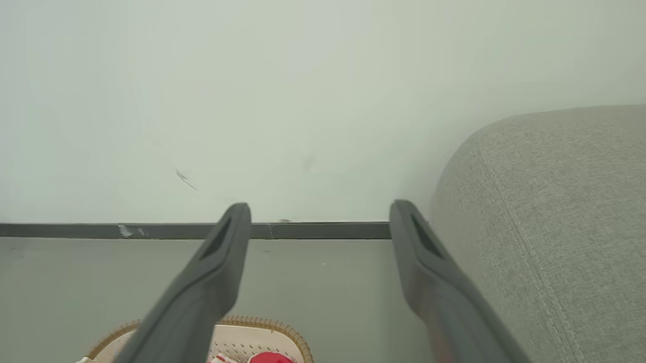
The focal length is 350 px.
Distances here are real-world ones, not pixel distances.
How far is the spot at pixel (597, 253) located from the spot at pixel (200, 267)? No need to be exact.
About 0.26 metres.
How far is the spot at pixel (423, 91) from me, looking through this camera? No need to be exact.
About 0.53 metres.
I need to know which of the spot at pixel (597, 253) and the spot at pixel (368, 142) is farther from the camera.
The spot at pixel (368, 142).
